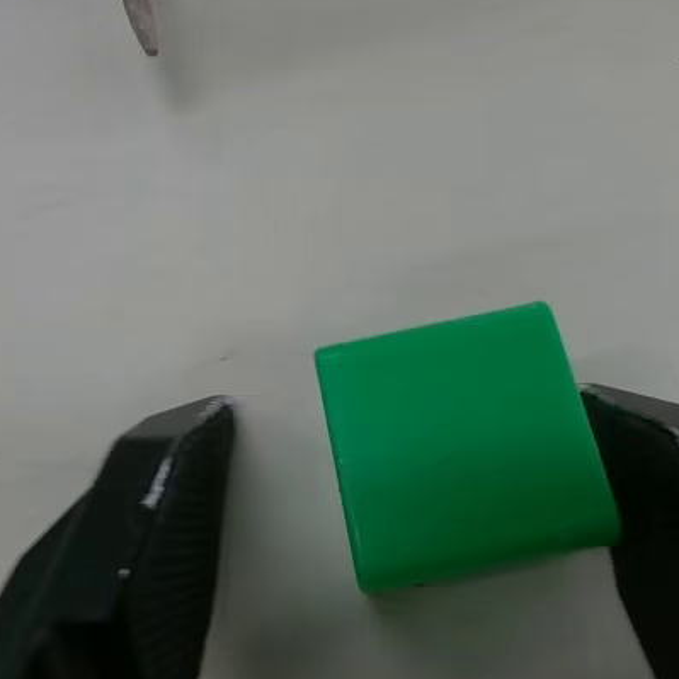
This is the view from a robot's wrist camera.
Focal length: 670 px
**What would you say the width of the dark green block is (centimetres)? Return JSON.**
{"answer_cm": 3.0}

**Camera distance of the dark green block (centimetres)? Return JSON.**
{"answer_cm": 7.8}

